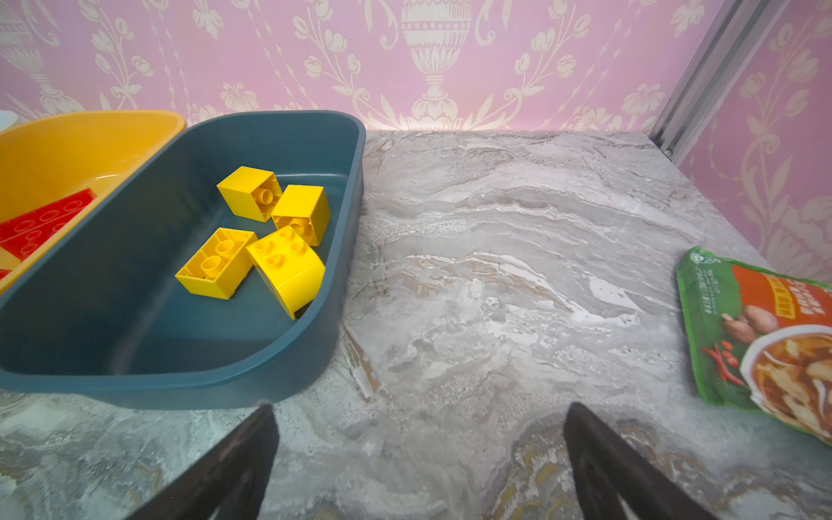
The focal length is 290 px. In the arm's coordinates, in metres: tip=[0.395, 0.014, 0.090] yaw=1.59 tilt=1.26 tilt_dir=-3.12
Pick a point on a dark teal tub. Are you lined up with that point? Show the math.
Dark teal tub: at (108, 333)
Spot straight below the gripper: (418, 475)
Gap right in the image ≈ -0.190 m
Gap up in the image ≈ 0.066 m
Image right, in the arm's axes = (cos(yaw), sin(yaw)) = (cos(1.59), sin(1.59)) = (-0.019, 1.000)
Image up, in the arm's axes = (-sin(yaw), cos(yaw)) = (-1.000, -0.019)
Move = gap right * image right + gap up * image up = -0.190 * (-0.019, 1.000) + 0.066 * (-1.000, -0.019) = (-0.062, -0.191) m
New position = tip + move = (0.395, 0.014) + (-0.062, -0.191) = (0.333, -0.177) m
Distance to move = sqrt((-0.062)^2 + (-0.191)^2) = 0.201 m
Lined up (within 0.02 m)? 0.201 >= 0.02, so no
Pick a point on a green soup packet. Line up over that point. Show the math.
Green soup packet: at (758, 316)
Spot straight below the gripper: (418, 475)
Gap right in the image ≈ 0.220 m
Gap up in the image ≈ 0.073 m
Image right, in the arm's axes = (cos(yaw), sin(yaw)) = (cos(1.59), sin(1.59)) = (-0.019, 1.000)
Image up, in the arm's axes = (-sin(yaw), cos(yaw)) = (-1.000, -0.019)
Move = gap right * image right + gap up * image up = 0.220 * (-0.019, 1.000) + 0.073 * (-1.000, -0.019) = (-0.077, 0.219) m
New position = tip + move = (0.395, 0.014) + (-0.077, 0.219) = (0.318, 0.233) m
Distance to move = sqrt((-0.077)^2 + 0.219^2) = 0.232 m
Already lined up (within 0.02 m)? 0.232 >= 0.02, so no
